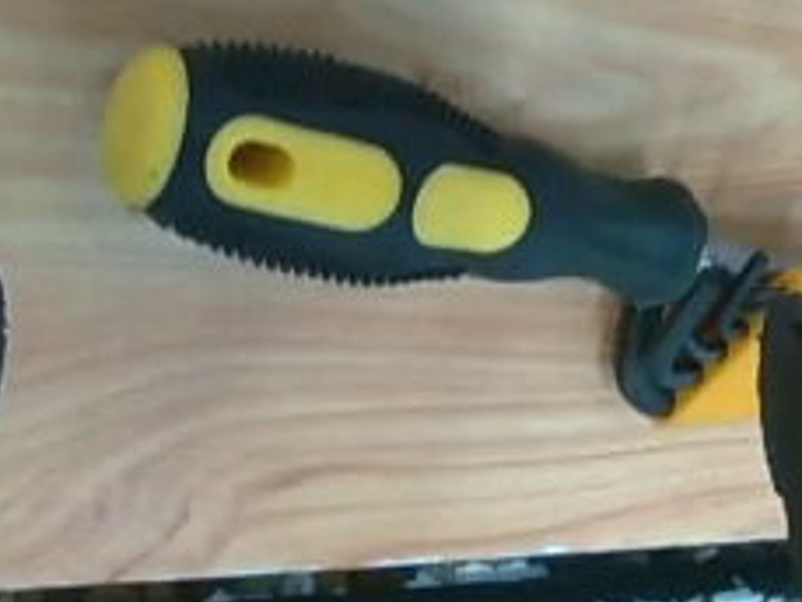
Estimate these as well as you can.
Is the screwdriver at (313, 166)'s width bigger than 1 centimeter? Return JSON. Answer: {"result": true}
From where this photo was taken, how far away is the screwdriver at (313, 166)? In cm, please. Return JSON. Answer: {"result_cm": 14.9}
